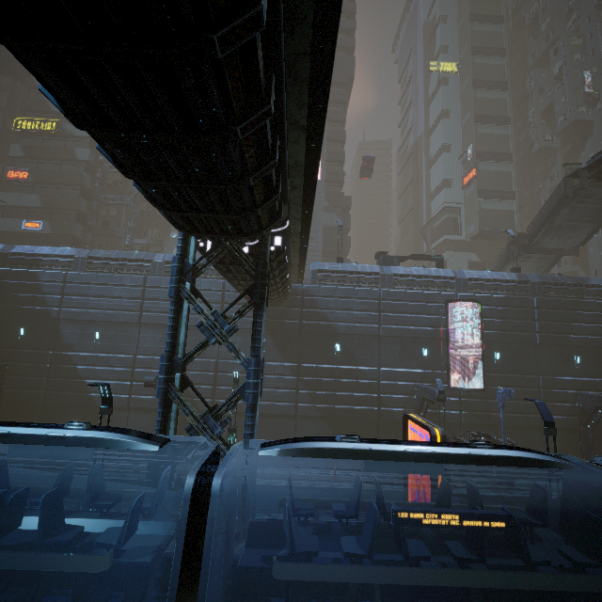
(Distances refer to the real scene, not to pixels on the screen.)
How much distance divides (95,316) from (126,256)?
16.8 feet

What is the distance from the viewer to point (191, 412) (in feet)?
28.7

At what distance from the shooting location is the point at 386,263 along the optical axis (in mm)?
26422

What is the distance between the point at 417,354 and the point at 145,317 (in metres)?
20.6

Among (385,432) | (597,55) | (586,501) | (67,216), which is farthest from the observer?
(597,55)

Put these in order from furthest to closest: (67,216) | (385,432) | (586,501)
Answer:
(67,216), (385,432), (586,501)

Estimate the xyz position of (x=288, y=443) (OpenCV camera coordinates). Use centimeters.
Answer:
(-25, 285, 602)

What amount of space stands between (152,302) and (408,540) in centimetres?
2198

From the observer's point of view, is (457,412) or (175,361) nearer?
(175,361)

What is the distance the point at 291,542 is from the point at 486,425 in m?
22.4

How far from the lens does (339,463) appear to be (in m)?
19.1

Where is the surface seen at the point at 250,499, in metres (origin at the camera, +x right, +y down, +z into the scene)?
(-1.41, 5.56, 8.45)

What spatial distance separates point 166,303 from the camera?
22.7 m

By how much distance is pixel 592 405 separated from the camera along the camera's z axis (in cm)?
2106

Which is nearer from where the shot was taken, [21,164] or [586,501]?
[586,501]

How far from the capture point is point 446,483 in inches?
263

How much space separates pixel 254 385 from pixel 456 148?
5320cm

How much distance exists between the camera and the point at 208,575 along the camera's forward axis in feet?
15.5

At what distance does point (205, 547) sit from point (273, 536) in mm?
1904

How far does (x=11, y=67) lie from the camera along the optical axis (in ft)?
115

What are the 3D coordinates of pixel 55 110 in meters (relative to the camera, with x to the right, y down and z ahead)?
(-28.90, -22.46, 35.50)

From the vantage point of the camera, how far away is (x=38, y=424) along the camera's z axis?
243 inches

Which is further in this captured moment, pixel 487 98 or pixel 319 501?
pixel 487 98
